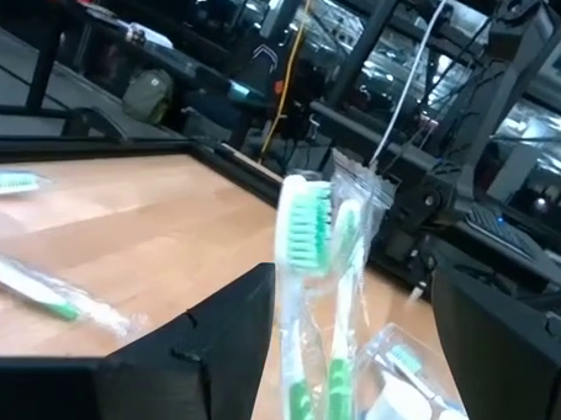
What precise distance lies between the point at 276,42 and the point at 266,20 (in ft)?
1.250

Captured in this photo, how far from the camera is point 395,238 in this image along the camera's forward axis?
1.854 ft

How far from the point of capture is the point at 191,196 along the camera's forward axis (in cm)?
51.4

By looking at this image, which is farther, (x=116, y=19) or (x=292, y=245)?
(x=116, y=19)

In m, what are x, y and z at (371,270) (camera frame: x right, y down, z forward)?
(0.133, 0.088, 0.570)

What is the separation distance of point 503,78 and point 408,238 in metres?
0.247

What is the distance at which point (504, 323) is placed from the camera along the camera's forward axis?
6.9cm

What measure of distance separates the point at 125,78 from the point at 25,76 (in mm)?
761

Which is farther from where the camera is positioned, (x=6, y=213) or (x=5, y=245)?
(x=6, y=213)

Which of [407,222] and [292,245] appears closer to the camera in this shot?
[292,245]

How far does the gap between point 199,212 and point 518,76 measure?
45.6 centimetres

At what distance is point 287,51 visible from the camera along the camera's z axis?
10.066 ft

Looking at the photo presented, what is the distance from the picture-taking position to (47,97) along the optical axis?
3.051 m

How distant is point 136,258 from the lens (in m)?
0.347

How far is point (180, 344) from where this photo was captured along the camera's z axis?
64 mm

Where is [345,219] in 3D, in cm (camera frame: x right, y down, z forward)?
(2.2, 0.3, 13.2)

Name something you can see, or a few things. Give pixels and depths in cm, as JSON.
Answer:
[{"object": "brush heads", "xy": [310, 227], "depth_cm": 12.1}]

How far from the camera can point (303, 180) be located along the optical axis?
12.8cm
